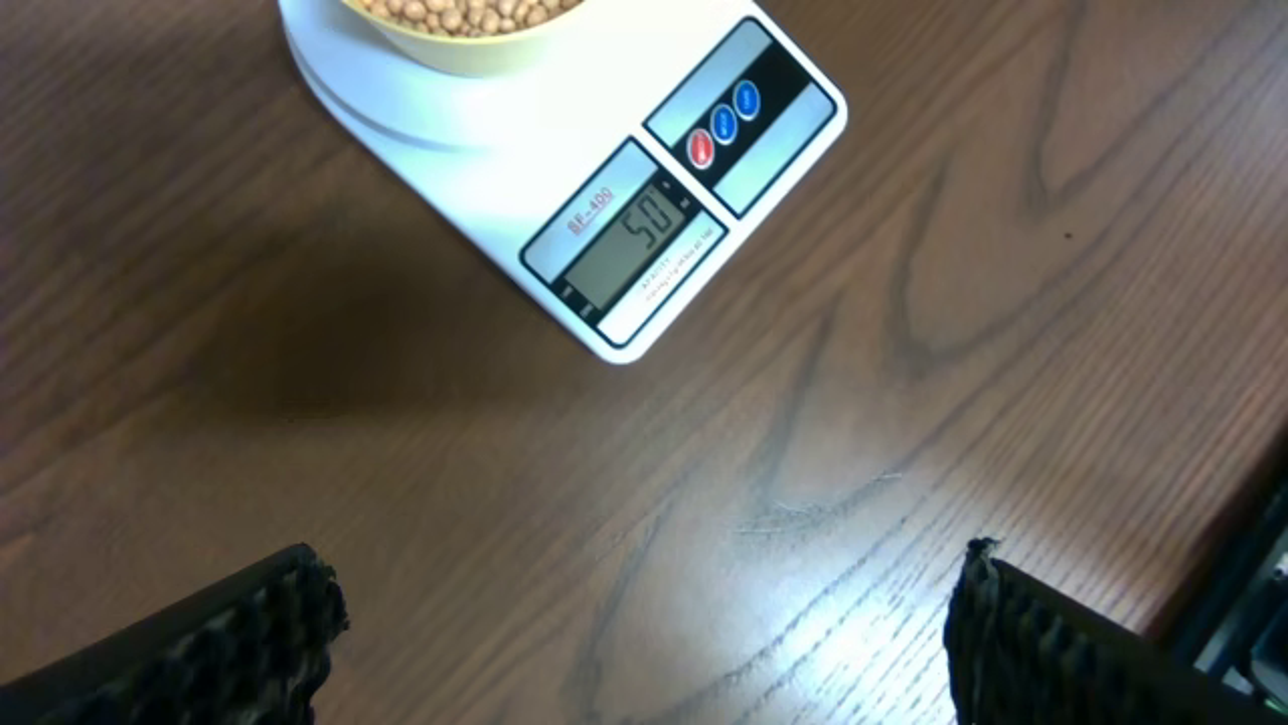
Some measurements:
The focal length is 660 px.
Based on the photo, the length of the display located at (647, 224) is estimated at 2 in.
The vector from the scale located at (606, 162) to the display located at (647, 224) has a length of 1 in.
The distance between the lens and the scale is 10 in.
